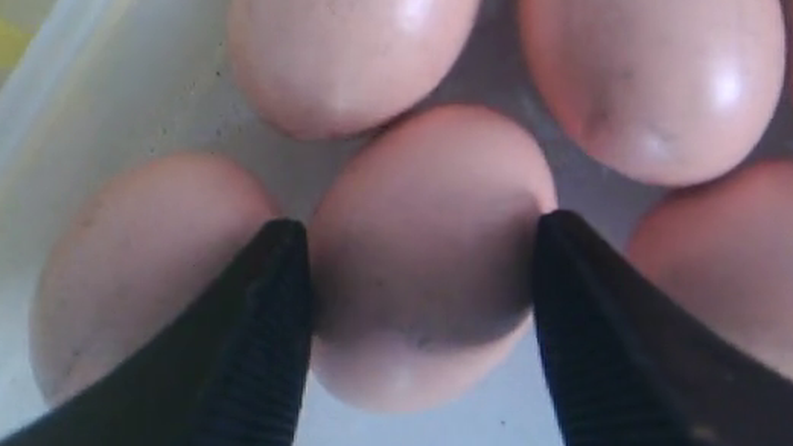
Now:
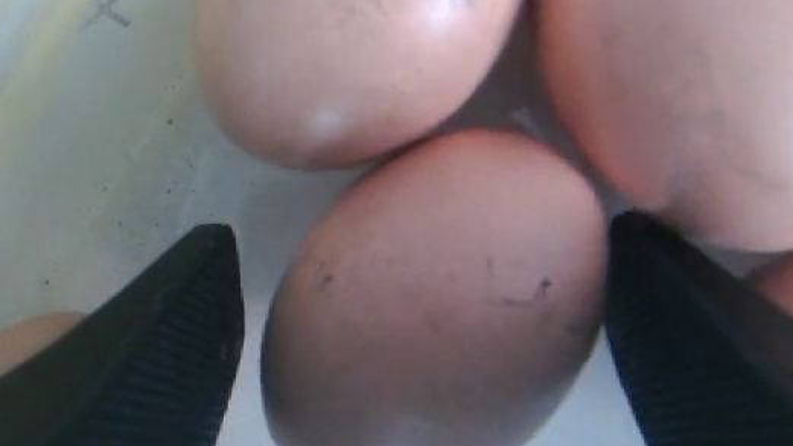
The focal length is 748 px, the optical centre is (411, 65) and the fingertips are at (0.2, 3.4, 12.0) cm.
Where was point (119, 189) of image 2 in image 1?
[176, 132]
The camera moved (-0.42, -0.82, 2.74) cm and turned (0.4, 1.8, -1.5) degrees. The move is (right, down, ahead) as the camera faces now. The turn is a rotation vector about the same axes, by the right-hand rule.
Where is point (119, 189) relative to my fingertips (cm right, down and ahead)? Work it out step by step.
Match in image 1: (176, 132)
Lens distortion: small
Without the rotation = (176, 132) rotated by (-0.4, -1.8, 1.5) degrees = (148, 131)
Parallax in y = 131 - 189 = -58 px
Pixels from centre = 131 - 65 = 66 px
Depth = (focal length * move down - pixels from centre * move ahead) / parallax = (748 * (-0.82) - 66 * 2.74) / (-58) = (-613.36 - 180.84) / (-58) = -794.2 / (-58) = 13.7 cm
Right of the camera = (x - centre x) * depth / focal length = (119 - 411) * 13.7 / 748 = -5.3 cm
Down from the camera = (y - centre y) * depth / focal length = (189 - 65) * 13.7 / 748 = 2.3 cm
From the fingertips = (right, down, depth) - fingertips = (-5.3, 2.3, 13.7) - (0.2, 3.4, 12.0) = (-5.5, -1.1, 1.7) cm
Would the fingertips close on that exact spot? no
